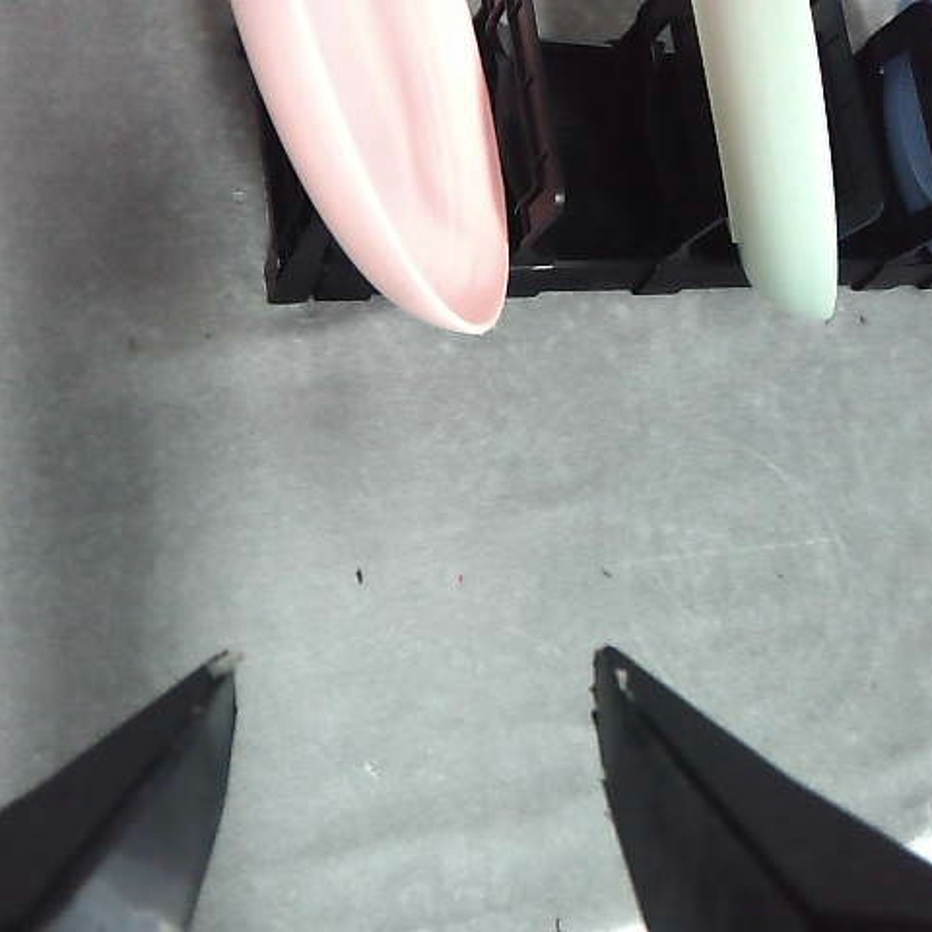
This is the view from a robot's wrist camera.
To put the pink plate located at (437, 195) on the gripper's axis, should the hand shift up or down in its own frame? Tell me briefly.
Shift up.

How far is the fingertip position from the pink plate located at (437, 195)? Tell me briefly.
26.6 cm from the fingertips.

